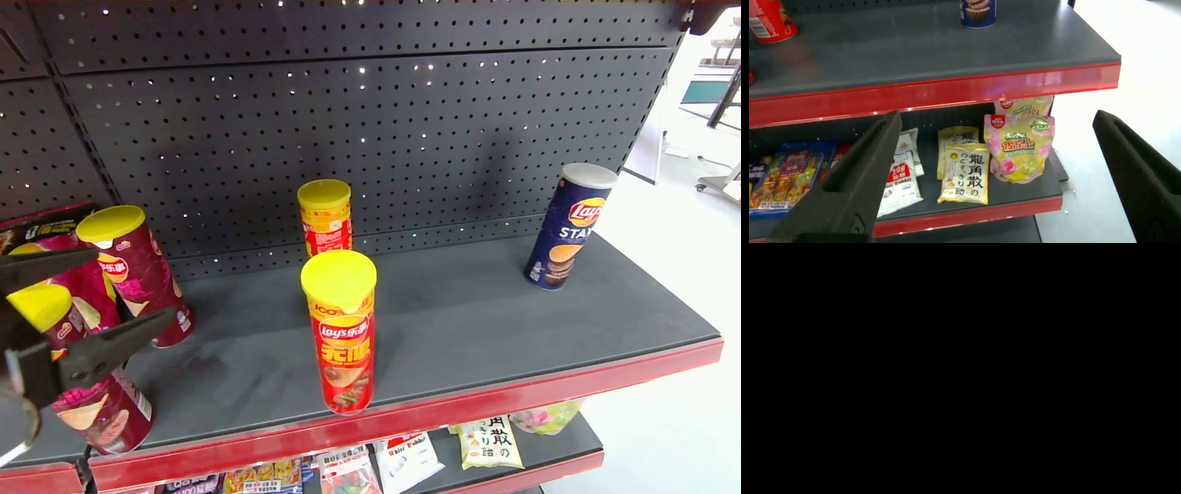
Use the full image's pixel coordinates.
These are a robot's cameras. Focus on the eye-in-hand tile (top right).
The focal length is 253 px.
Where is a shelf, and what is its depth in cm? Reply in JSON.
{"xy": [962, 82], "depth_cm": 33.9}
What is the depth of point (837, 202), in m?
0.075
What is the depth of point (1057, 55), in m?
0.368
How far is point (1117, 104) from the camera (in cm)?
175.2
